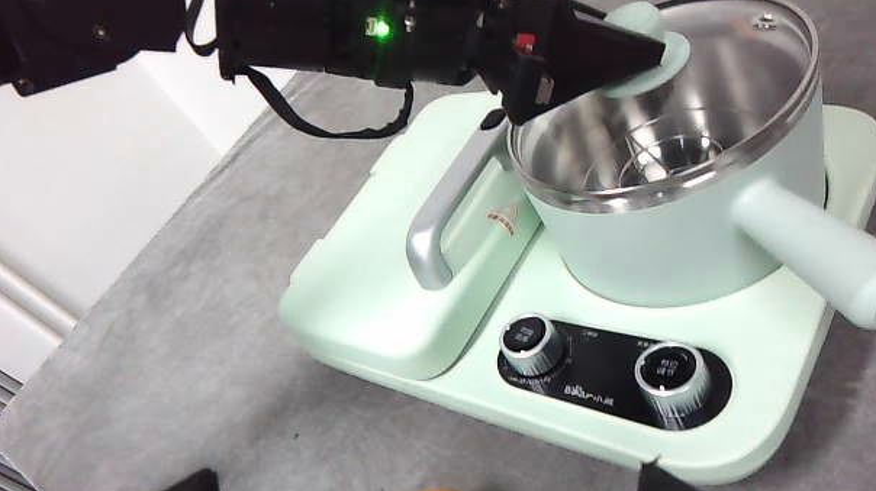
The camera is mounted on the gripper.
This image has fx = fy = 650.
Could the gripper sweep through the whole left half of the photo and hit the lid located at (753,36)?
No.
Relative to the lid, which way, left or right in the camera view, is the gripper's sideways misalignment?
Left.
